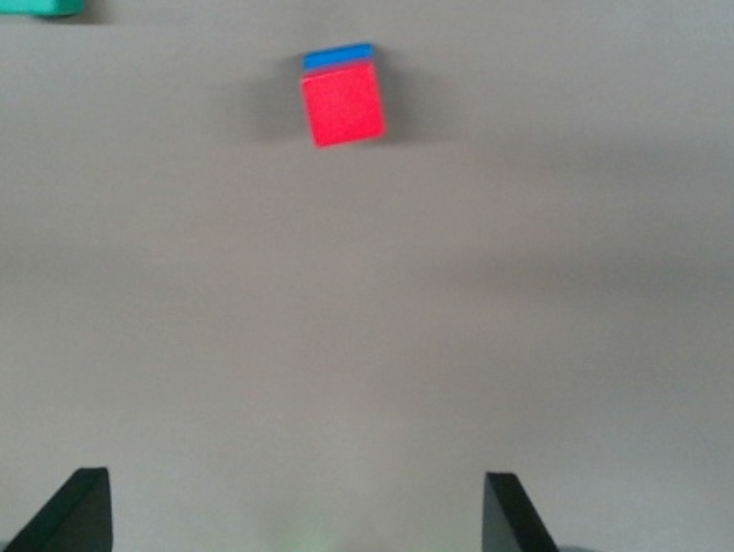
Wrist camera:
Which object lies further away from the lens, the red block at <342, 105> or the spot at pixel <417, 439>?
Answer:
The spot at pixel <417, 439>.
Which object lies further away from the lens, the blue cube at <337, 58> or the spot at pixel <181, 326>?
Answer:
The spot at pixel <181, 326>.
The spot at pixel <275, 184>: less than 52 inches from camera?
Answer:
Yes.
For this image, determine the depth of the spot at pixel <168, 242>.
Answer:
560 millimeters.
